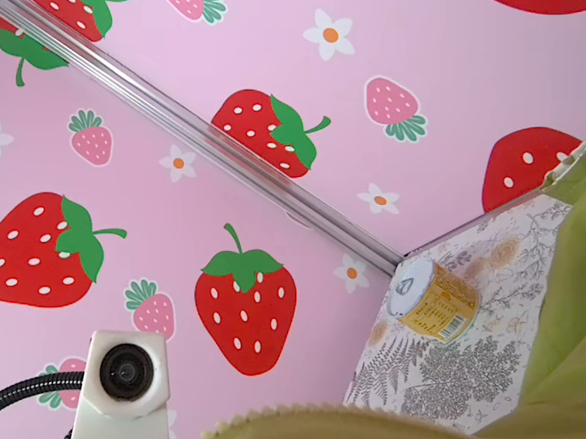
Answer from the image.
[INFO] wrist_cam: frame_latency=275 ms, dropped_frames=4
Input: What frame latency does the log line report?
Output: The log line reports a frame latency of 275 ms.
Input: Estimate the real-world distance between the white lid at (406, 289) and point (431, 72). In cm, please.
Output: 22.7 cm
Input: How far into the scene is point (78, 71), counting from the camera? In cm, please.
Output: 80.7 cm
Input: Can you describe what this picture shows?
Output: A yellow can with a pale top sits on a plant-patterned surface beside pink panels printed with strawberries and flowers, with a white device with a round black lens at the lower left and green gripper parts at the edges.
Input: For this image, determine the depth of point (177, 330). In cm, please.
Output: 73.1 cm
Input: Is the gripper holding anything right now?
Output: No, the gripper does not appear to be holding anything.
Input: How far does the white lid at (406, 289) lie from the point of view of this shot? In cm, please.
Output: 61.2 cm
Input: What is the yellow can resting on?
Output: A white surface with a plant pattern
